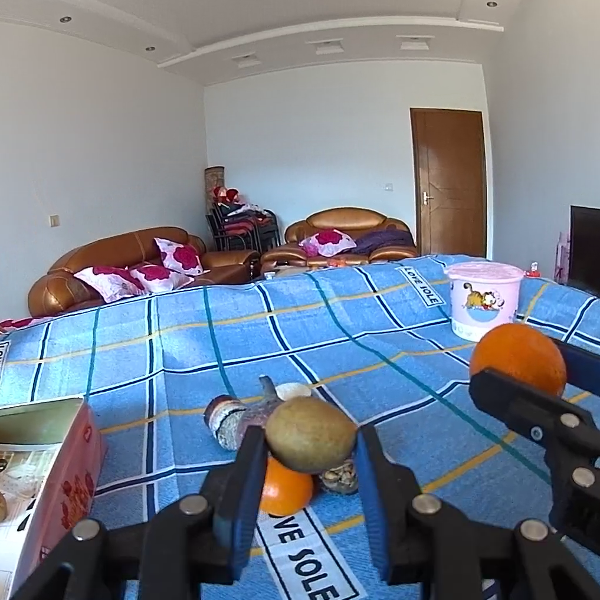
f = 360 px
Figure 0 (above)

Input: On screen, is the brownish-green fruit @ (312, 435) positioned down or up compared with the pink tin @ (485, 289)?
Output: Down.
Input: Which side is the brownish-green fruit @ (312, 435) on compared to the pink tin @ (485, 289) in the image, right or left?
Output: Left.
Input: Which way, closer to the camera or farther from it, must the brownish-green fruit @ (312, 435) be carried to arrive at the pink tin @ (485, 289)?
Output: Farther.
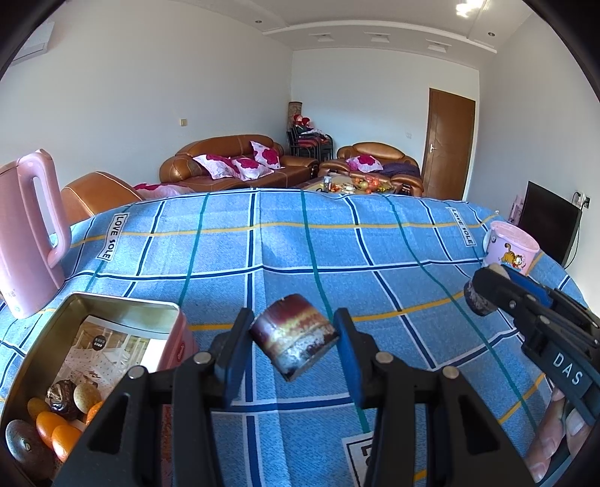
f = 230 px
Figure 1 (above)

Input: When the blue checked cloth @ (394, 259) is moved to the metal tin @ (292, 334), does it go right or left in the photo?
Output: Left.
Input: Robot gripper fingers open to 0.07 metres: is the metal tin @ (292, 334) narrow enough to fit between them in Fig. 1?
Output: Yep.
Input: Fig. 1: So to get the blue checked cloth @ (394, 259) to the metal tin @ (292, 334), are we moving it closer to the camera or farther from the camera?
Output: Closer.
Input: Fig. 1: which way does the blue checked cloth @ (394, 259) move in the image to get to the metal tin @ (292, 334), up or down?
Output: Down.
